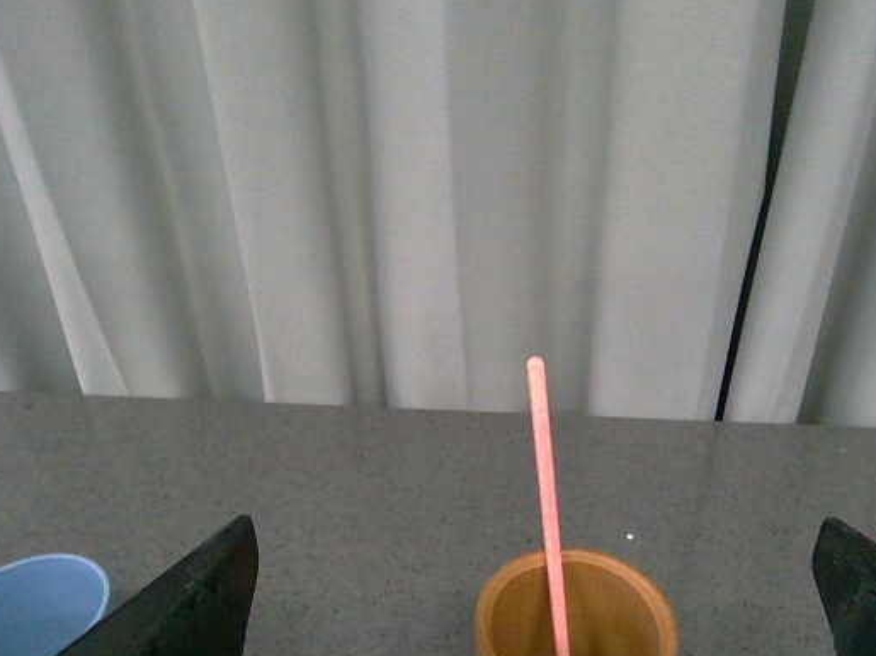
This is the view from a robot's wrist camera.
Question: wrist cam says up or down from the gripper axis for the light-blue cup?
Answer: down

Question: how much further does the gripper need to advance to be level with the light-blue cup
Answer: 159 mm

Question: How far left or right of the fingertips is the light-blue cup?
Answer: 243 mm left

